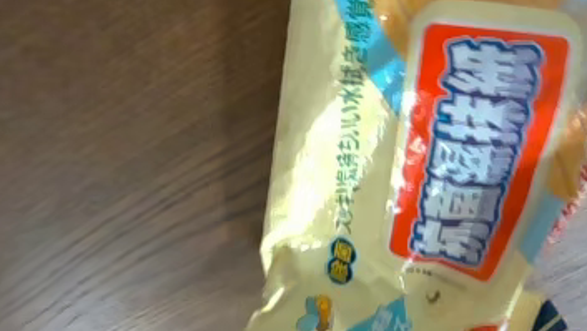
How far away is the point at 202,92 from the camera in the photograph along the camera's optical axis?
0.661ft

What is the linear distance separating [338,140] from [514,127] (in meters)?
0.056

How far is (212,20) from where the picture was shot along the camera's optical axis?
0.627 ft

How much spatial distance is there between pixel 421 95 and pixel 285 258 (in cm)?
9.0

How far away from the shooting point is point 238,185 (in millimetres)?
220

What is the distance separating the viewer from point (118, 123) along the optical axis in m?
0.204

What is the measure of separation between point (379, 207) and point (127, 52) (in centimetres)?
10.4

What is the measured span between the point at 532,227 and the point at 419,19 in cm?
7.3

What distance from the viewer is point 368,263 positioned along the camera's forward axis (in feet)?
0.671

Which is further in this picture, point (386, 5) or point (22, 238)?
point (22, 238)

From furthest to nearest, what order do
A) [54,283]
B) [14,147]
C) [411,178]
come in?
[54,283] > [14,147] > [411,178]

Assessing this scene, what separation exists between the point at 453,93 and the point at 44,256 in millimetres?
173

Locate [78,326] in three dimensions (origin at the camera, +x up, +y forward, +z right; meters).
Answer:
(-0.072, 0.241, -0.095)

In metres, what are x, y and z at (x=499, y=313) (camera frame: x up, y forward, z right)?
(-0.047, 0.167, 0.065)

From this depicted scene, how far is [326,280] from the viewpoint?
0.216m

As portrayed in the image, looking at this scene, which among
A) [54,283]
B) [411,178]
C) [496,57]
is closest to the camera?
[496,57]

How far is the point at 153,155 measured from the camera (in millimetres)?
210

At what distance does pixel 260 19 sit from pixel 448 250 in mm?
105

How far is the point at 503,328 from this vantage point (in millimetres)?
168

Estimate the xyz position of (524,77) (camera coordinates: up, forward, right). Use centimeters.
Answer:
(2.6, 15.6, 6.8)

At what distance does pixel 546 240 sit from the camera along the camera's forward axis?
16.3 cm

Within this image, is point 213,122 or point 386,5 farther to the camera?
point 213,122

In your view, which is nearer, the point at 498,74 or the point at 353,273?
the point at 498,74
